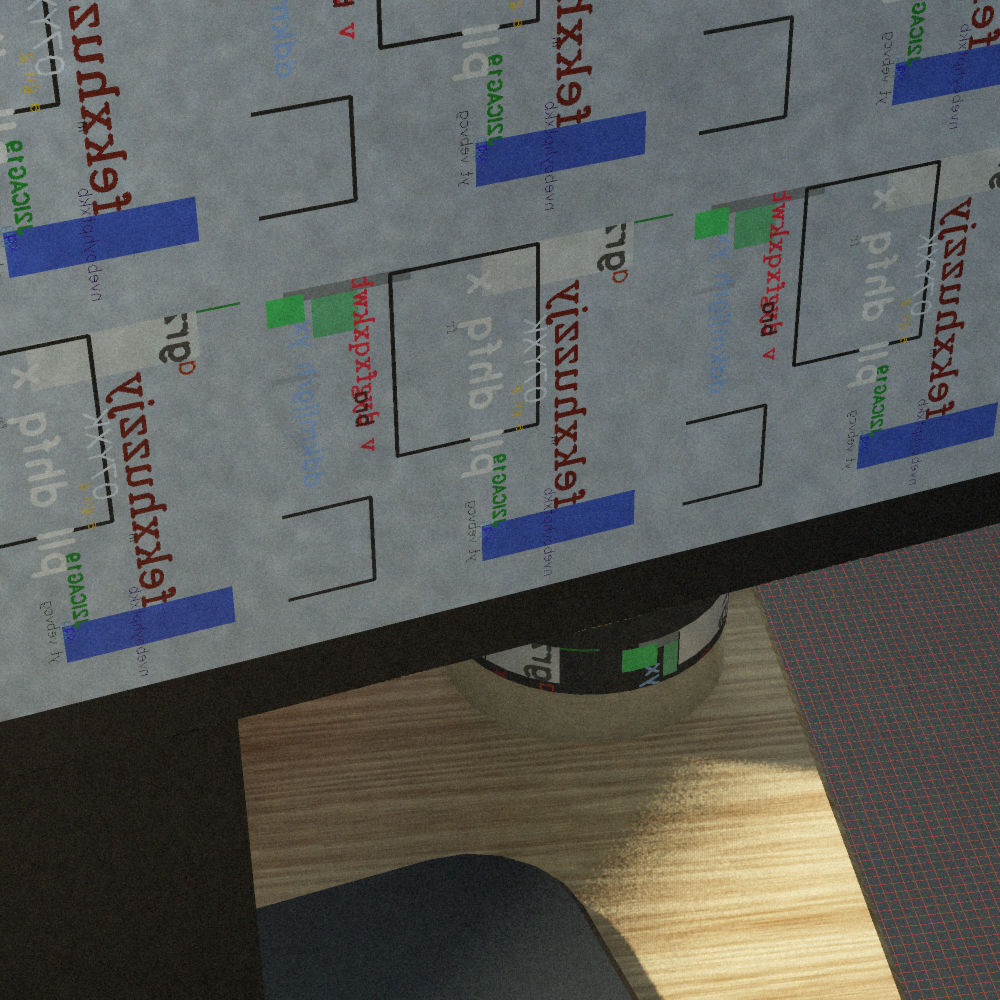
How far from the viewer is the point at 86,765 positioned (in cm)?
35.8

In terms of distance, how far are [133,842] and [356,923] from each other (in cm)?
13.3

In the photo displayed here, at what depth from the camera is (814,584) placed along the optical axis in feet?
6.327

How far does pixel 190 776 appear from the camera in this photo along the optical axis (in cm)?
36.7

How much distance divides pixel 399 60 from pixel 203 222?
0.106 feet

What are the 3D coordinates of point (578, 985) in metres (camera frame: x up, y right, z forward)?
(-0.098, 0.016, 0.481)

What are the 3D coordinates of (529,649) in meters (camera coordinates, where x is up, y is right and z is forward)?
(-0.034, 0.007, 0.542)

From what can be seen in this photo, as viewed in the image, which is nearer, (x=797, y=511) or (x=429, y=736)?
(x=797, y=511)

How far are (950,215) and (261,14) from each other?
0.113 metres

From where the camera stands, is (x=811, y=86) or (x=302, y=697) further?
(x=302, y=697)

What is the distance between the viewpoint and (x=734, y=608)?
0.596 meters

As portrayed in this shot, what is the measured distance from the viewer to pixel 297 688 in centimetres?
35.2

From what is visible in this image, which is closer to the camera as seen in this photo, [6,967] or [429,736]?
[6,967]

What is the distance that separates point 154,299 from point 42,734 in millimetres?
71

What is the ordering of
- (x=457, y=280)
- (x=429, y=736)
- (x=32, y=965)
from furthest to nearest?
(x=429, y=736)
(x=32, y=965)
(x=457, y=280)

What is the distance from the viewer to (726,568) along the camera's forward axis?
0.372m

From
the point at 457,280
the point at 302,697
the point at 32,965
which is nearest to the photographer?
the point at 457,280

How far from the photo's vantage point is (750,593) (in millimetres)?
600

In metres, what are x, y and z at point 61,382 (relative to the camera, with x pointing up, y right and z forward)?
(0.015, -0.057, 0.308)

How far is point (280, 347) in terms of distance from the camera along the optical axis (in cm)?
31.7

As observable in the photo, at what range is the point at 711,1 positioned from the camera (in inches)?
12.31

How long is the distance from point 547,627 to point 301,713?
210mm
